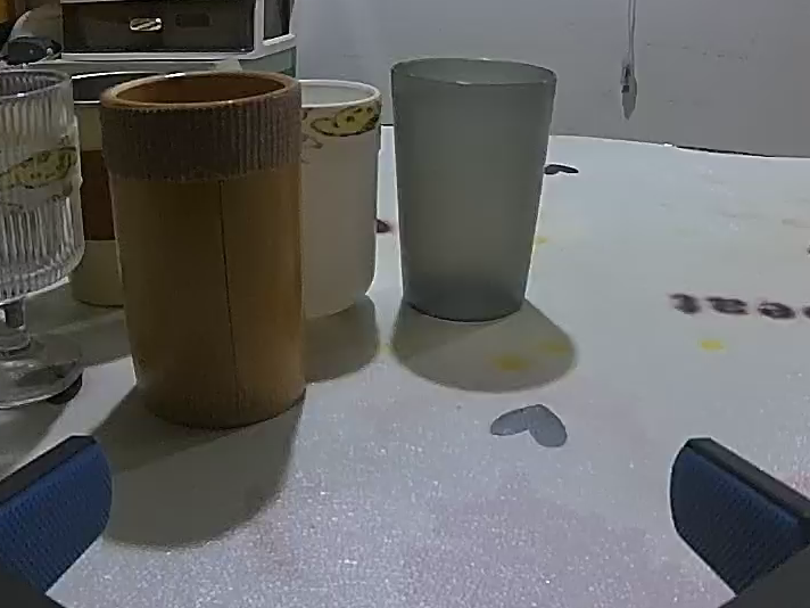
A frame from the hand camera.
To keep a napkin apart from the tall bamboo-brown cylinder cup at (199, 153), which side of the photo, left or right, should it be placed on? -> right
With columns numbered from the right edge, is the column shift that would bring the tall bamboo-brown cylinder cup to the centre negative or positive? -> negative
